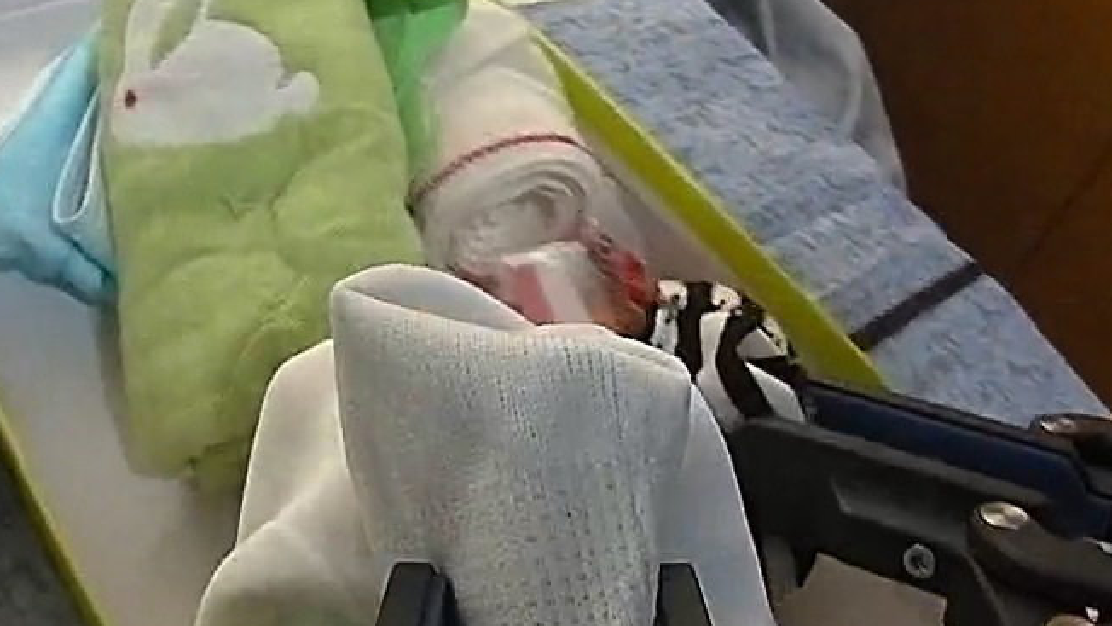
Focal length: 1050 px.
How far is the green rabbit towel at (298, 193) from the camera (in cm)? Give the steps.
Physical size ≈ 5.6 cm
Edge pixels: (110, 211), (406, 184)
Size in the image = √((406 - 110)² + (211 - 184)²) = 297 px
Depth = focal length × physical size / size in the image = 1050 × 5.6 / 297 = 19.8 cm
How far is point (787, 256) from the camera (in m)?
0.279
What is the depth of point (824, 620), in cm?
20.6
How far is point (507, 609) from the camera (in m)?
0.107
